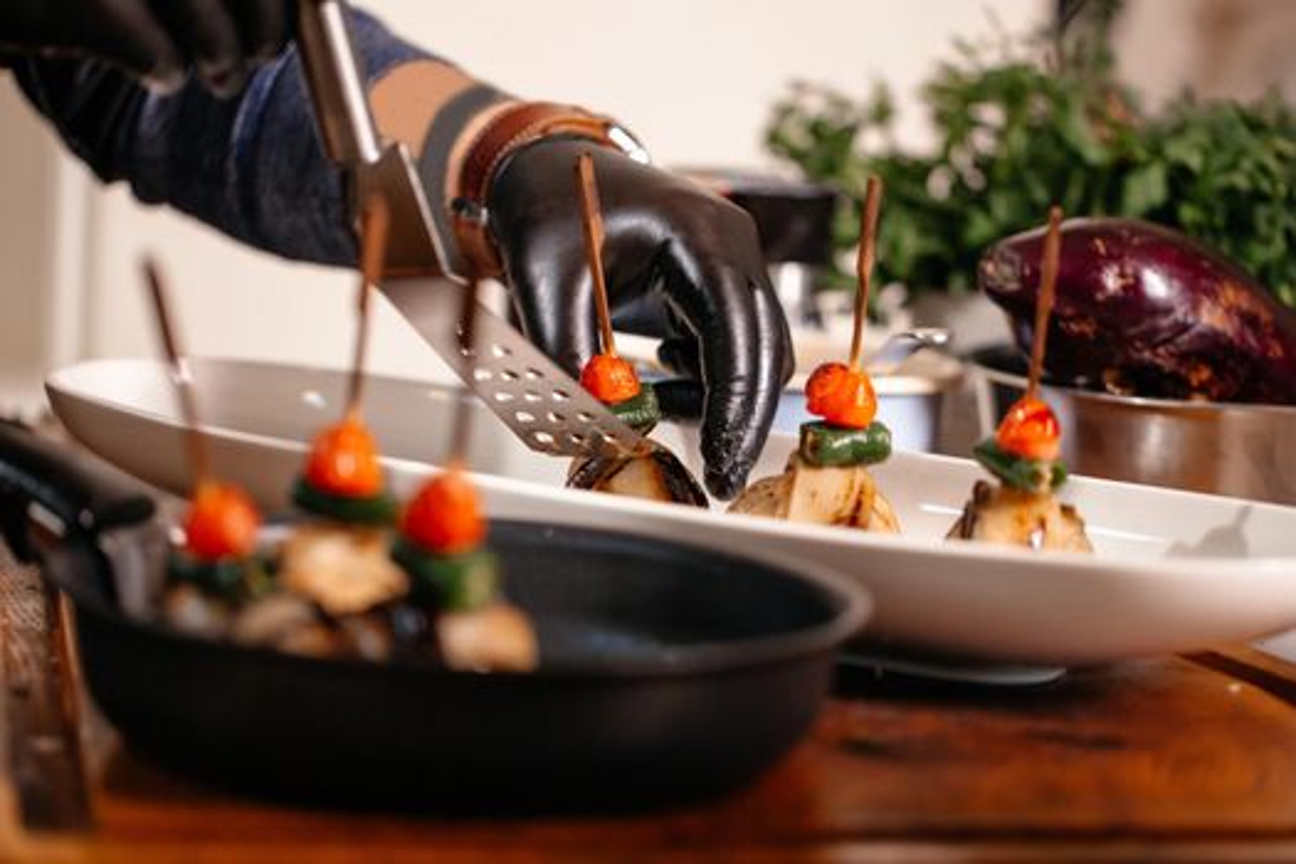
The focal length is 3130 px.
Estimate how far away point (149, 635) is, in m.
0.80
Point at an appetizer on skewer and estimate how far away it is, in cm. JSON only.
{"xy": [349, 485], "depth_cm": 86.1}
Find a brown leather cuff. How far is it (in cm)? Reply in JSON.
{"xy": [499, 149], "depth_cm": 131.1}
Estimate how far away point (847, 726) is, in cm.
91.6
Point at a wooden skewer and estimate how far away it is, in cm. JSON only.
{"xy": [178, 373], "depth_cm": 86.2}
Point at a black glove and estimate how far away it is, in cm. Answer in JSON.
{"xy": [638, 267], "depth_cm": 120.2}
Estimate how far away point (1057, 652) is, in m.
0.94
